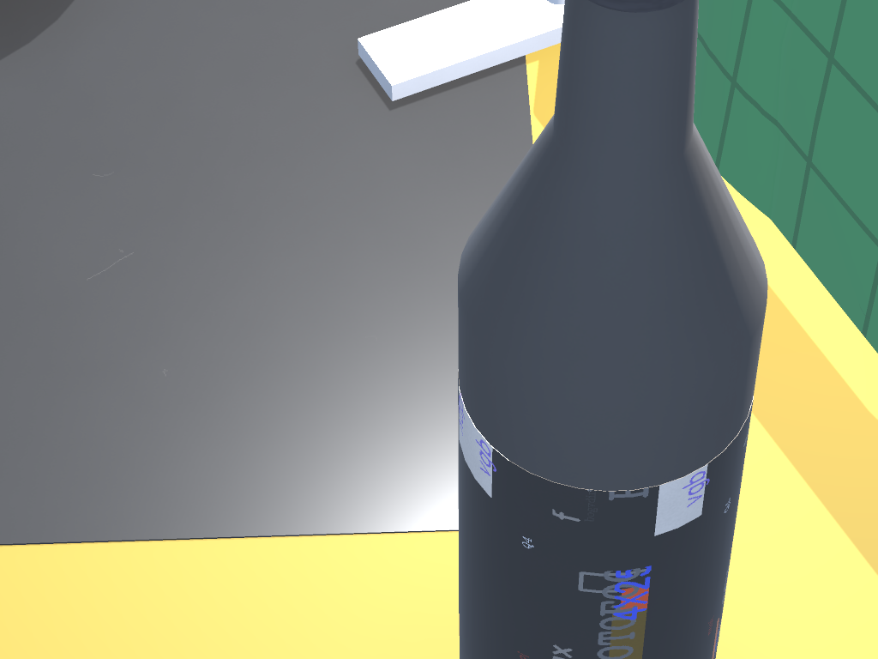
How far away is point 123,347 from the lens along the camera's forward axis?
803 mm

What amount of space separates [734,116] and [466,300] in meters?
0.23

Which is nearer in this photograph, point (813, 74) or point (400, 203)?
point (813, 74)

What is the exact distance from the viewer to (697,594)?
622 mm

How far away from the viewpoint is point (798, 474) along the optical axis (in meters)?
0.76

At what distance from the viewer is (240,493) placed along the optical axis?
760mm

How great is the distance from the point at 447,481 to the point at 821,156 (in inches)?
6.33

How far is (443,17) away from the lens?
0.90 metres

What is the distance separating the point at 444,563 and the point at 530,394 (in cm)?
19.8

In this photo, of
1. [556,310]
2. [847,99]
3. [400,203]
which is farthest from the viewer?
[400,203]

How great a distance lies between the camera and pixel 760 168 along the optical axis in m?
0.77

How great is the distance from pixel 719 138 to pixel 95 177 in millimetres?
235

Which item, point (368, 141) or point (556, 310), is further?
point (368, 141)

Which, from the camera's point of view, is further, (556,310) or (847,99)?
(847,99)

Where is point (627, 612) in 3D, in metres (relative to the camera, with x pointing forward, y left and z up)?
(0.611, -0.050, -0.074)

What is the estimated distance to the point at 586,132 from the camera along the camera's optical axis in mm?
516

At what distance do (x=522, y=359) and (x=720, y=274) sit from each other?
0.05 m

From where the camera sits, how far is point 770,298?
816mm

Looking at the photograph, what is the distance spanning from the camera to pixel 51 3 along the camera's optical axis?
0.92 m

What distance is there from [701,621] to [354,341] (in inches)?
8.28

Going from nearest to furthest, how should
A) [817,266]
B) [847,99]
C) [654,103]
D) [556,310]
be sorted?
[654,103]
[556,310]
[847,99]
[817,266]

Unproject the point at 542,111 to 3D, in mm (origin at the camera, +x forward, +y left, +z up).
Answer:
(881, -39, 83)

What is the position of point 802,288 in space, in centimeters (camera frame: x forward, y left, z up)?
(81.9, -12.8, 1.4)
